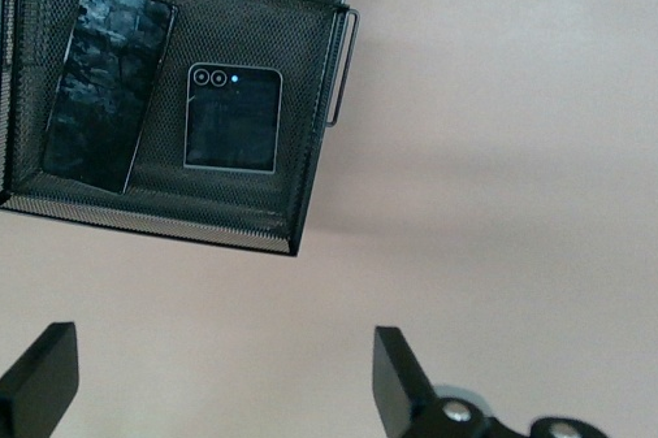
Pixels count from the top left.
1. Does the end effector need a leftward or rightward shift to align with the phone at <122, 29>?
left
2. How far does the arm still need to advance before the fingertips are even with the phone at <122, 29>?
23.9 cm
